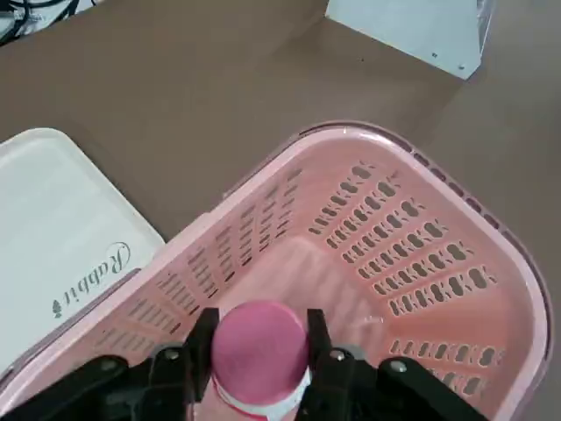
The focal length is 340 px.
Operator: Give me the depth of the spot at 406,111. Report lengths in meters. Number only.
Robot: 0.469
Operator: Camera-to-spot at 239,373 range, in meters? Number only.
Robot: 0.124
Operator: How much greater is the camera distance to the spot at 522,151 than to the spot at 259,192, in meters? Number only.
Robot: 0.261
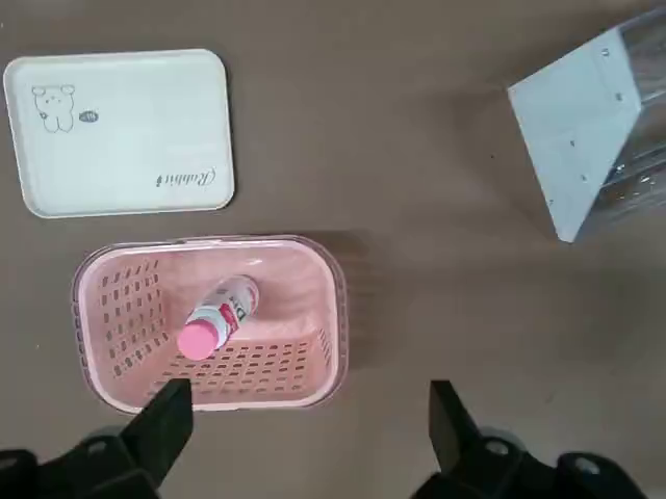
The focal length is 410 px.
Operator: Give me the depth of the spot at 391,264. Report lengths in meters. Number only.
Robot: 0.609
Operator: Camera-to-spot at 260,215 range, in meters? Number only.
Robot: 0.597
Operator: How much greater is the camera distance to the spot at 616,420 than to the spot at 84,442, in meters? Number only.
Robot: 0.553
